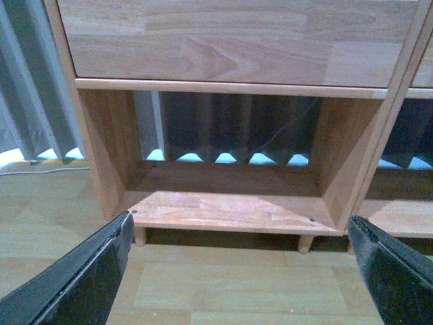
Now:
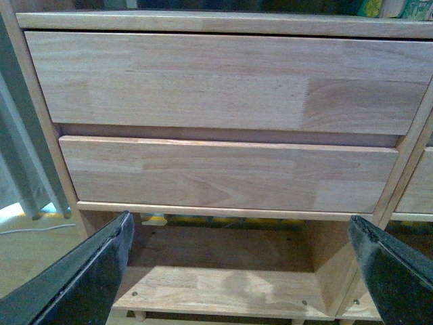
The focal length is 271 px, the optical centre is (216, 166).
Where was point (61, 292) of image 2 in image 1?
on the gripper
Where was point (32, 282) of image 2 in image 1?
on the gripper
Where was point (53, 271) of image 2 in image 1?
on the gripper
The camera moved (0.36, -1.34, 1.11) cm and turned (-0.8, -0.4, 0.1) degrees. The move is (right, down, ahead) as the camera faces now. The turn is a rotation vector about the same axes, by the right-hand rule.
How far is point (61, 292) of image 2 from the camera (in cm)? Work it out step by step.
Match in image 1: it moves with the camera, so can't triangulate
Estimated depth ~ 6.3 cm
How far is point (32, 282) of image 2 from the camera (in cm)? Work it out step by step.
Match in image 1: it moves with the camera, so can't triangulate
Estimated depth ~ 6.5 cm
